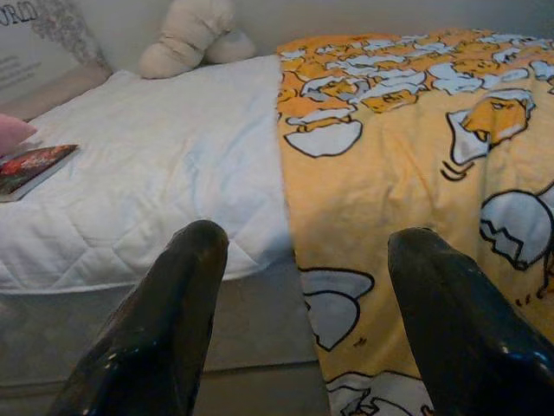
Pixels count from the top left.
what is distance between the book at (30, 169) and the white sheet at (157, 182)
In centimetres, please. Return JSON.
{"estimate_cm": 31.1}
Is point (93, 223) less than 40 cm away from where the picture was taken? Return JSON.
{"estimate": false}
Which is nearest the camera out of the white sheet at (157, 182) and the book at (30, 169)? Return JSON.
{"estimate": "white sheet"}
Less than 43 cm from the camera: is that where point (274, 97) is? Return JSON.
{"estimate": false}
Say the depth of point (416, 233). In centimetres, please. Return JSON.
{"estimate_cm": 9.3}
